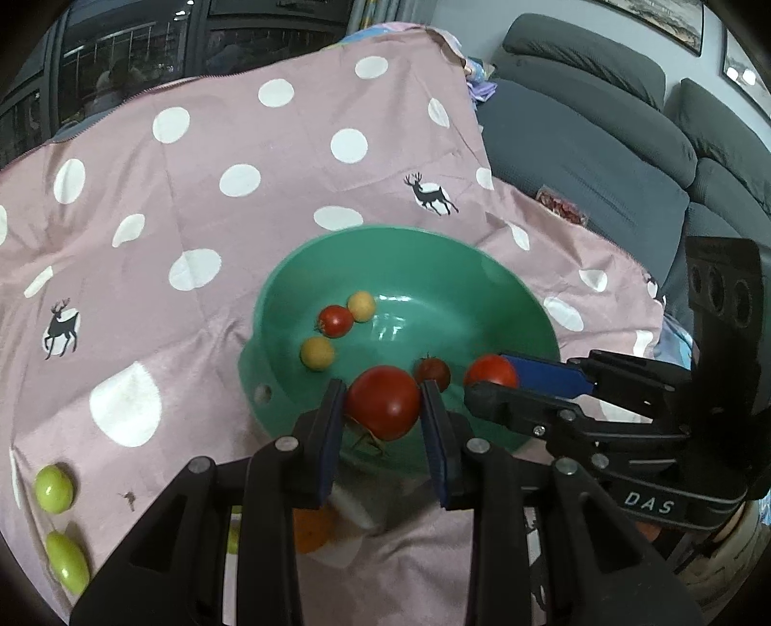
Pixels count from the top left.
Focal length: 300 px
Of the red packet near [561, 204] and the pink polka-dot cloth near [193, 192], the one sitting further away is the red packet.
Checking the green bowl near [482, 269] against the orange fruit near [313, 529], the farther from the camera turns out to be the green bowl.
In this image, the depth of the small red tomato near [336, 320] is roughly twenty-four centimetres.
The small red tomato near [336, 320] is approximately three centimetres in width.
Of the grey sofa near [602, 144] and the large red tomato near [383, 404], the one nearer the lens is the large red tomato.
